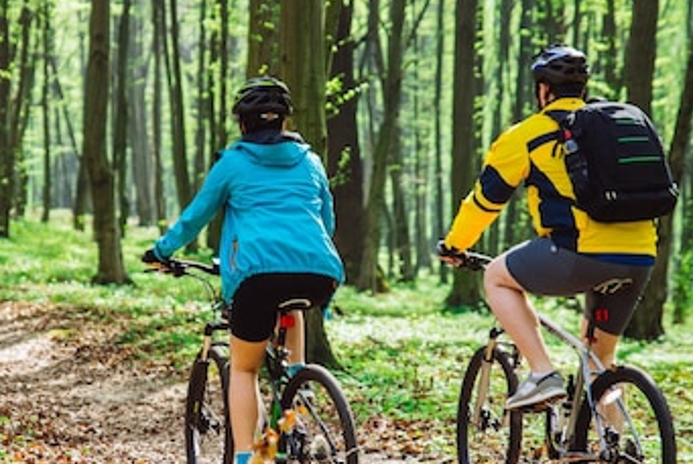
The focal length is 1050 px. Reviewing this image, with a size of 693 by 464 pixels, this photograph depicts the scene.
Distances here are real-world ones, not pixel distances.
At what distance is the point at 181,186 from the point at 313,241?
20.7m

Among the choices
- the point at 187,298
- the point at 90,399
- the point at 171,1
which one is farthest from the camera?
the point at 171,1

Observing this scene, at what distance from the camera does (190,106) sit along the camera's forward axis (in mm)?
61450

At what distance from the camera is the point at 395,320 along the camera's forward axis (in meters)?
15.8

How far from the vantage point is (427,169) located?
4731 cm

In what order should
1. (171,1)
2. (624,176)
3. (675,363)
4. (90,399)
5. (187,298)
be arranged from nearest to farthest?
(624,176) < (90,399) < (675,363) < (187,298) < (171,1)

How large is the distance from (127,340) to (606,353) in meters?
7.60

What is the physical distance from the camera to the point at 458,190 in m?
17.7

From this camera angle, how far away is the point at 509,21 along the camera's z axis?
3110 cm

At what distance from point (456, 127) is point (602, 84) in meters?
3.35

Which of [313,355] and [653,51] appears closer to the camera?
[313,355]

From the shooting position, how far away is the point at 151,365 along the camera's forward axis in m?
11.1

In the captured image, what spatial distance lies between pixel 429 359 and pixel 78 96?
170ft

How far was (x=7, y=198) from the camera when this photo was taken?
25.2 meters

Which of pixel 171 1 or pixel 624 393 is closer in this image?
pixel 624 393

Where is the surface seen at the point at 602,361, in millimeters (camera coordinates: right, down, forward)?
(1421, 721, 5932)

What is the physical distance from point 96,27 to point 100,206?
2.88 m

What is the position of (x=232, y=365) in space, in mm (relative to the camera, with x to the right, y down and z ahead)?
(-602, 704, 5507)

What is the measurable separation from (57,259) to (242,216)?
55.3 ft

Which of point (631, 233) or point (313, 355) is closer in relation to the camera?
point (631, 233)

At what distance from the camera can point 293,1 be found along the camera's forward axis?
9.73 meters

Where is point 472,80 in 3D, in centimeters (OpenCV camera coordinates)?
(206, -248, 1763)

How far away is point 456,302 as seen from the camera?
18.2m
